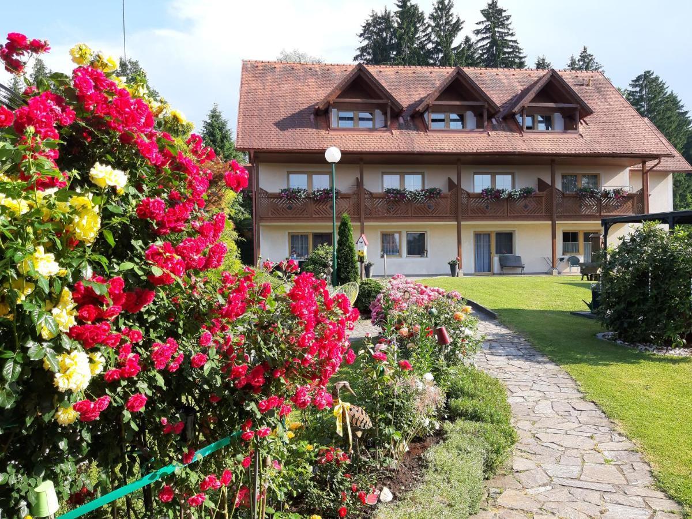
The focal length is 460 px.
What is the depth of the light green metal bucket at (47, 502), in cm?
138.9
